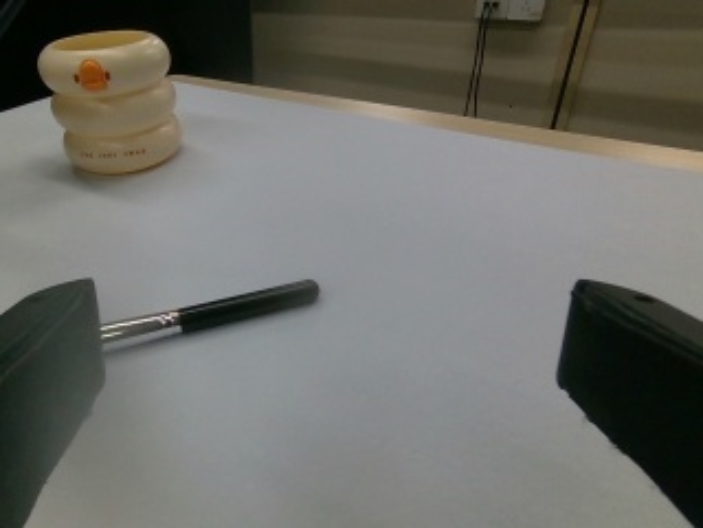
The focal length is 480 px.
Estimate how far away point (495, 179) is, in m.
0.354
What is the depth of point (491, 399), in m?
0.195
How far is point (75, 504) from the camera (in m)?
0.169
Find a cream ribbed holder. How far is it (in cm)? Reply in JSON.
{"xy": [104, 67], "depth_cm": 34.4}
